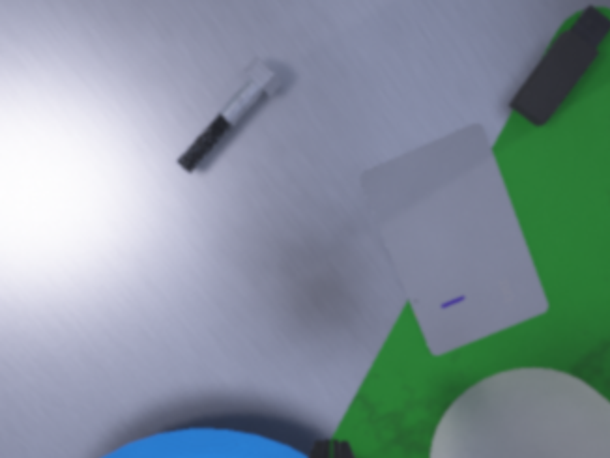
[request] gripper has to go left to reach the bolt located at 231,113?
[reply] Yes
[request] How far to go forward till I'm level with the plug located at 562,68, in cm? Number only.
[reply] 5.5
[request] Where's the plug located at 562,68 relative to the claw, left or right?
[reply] right
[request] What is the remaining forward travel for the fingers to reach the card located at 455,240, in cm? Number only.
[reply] 6.4
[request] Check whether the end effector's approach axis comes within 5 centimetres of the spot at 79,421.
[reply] No
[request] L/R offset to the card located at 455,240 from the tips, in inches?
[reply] 2.0 right
